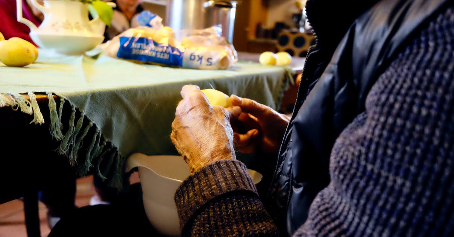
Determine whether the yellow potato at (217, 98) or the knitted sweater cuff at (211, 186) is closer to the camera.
The knitted sweater cuff.

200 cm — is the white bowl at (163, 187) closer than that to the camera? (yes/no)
Yes.

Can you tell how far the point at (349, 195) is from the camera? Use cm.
45.5 cm.

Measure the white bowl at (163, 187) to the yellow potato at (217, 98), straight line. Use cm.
18.8 cm.

